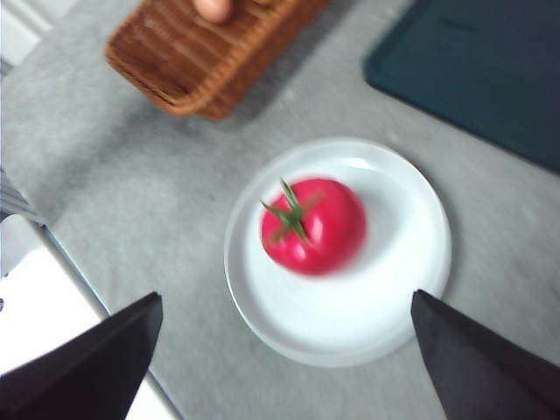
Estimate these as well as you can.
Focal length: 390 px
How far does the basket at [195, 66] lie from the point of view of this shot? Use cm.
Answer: 48.1 cm
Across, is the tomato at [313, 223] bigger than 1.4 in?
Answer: Yes
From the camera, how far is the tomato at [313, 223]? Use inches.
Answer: 10.9 in
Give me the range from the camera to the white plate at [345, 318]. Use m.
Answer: 0.308 m
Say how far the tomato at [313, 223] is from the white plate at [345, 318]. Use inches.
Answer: 3.4 in
